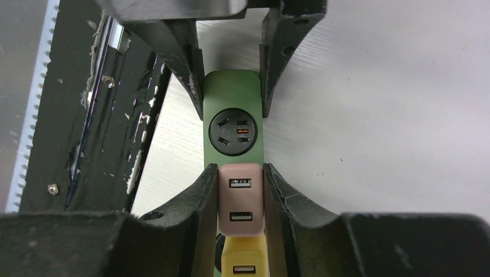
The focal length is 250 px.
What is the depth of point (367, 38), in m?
0.208
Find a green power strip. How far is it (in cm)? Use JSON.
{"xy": [231, 86], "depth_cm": 19.0}
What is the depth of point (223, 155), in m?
0.190
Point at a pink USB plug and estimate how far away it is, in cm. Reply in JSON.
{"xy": [240, 188], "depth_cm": 13.6}
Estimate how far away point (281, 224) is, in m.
0.072
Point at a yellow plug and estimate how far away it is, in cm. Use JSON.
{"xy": [244, 256], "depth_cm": 14.5}
